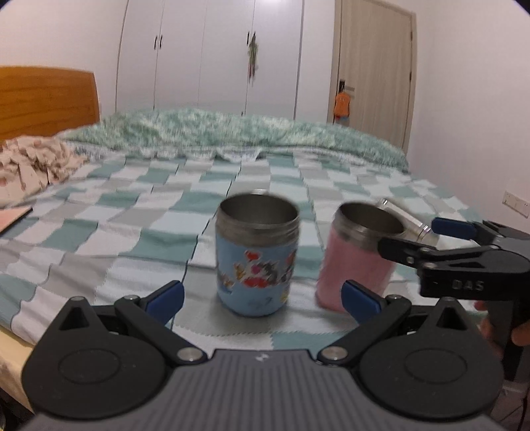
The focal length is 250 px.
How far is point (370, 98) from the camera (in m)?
2.009
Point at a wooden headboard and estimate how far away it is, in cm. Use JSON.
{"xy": [70, 105], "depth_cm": 118.2}
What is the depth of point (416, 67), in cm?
183.6
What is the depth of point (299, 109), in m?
2.056
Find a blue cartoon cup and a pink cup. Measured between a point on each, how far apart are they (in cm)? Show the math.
Blue cartoon cup: pixel (260, 229), depth ≈ 20.3 cm
Pink cup: pixel (348, 232), depth ≈ 22.2 cm
Gap across the image ≈ 8.2 cm
Depth gap = 22.2 − 20.3 = 1.9 cm
Total distance = √(gap across the image² + depth gap²) = √(8.2² + 1.9²) = 8.4 cm
